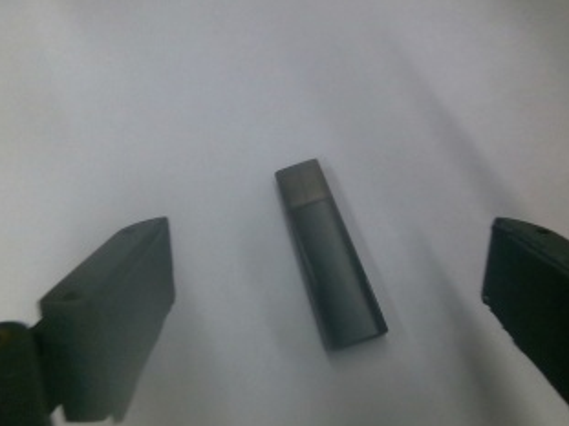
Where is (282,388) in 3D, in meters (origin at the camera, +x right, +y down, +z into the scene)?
(0.000, 0.053, 0.120)

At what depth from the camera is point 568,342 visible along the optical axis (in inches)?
2.70

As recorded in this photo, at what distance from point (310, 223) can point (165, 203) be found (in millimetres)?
56

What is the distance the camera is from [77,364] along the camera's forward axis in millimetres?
62

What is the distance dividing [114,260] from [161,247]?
0.69 inches

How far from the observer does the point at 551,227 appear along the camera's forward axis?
124 mm

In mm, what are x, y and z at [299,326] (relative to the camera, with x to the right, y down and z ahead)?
(5, 36, 125)

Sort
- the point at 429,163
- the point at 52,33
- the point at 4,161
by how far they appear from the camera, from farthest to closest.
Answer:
the point at 52,33
the point at 4,161
the point at 429,163

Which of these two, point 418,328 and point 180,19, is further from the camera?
point 180,19

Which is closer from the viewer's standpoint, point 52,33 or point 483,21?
point 483,21

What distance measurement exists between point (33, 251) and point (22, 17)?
0.402ft

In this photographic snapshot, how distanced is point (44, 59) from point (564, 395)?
220 mm

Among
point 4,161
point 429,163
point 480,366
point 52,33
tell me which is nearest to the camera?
point 480,366

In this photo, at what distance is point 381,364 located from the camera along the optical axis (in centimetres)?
11.8

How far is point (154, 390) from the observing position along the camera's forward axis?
4.93 inches

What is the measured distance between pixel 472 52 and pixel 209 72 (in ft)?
0.344

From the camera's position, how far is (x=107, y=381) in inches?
2.57

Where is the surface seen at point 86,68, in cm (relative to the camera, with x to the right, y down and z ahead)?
(-8.7, -6.4, 17.6)

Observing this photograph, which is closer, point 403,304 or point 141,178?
point 403,304

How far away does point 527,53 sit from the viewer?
0.482 ft

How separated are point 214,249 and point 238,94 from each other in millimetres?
64

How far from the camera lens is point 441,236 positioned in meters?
0.128

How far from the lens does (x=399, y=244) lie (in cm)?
13.0
